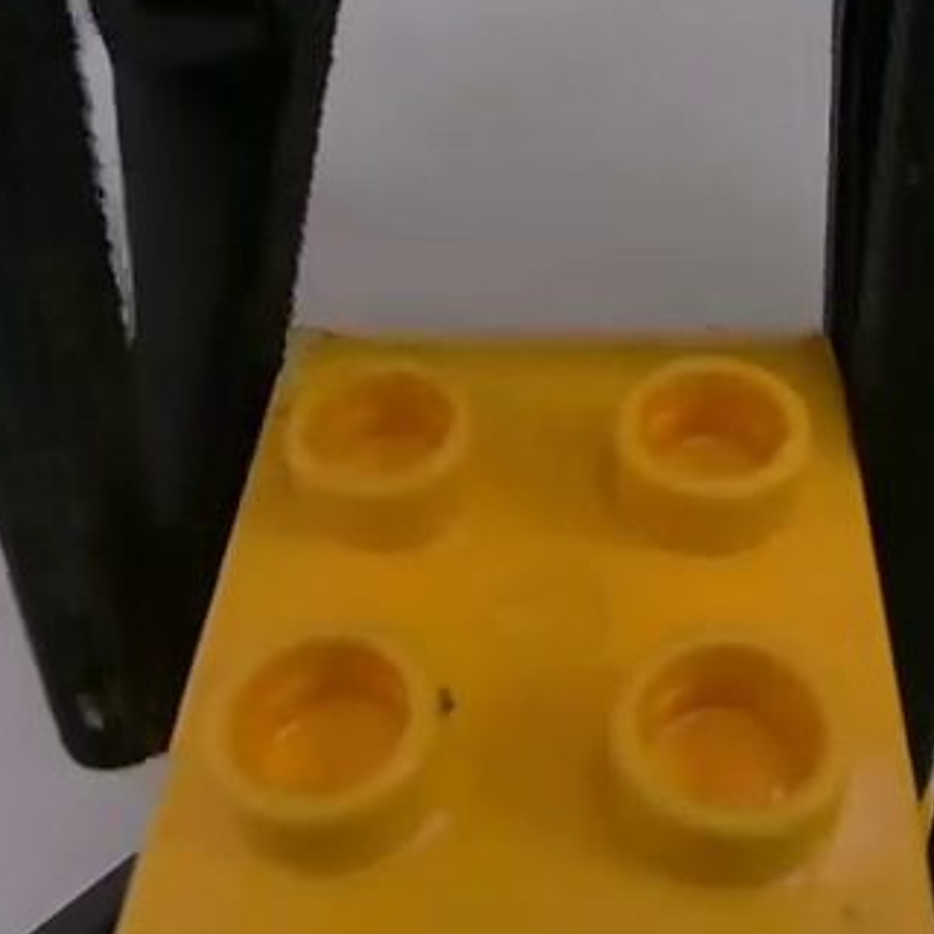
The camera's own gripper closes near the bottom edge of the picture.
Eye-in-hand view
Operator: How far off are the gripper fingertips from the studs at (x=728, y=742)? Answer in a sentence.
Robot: Distance from the claw tips to the studs at (x=728, y=742) is estimated at 3.8cm.
